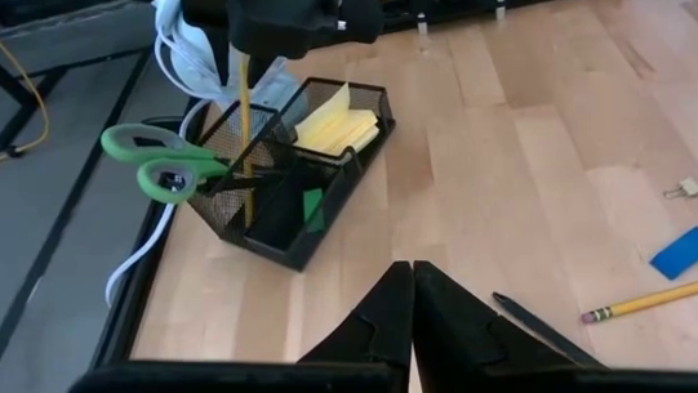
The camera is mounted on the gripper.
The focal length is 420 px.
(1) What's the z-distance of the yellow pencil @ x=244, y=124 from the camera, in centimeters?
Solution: That's 38.9 centimeters.
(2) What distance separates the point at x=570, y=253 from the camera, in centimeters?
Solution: Roughly 33.2 centimeters.
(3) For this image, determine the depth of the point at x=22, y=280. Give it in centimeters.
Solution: 165.5 centimeters, roughly.
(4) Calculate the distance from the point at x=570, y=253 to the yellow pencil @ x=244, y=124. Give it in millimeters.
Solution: Roughly 305 millimeters.
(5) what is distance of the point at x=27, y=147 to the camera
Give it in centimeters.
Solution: Depth: 221.9 centimeters.
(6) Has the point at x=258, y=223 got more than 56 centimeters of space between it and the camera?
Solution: Nope.
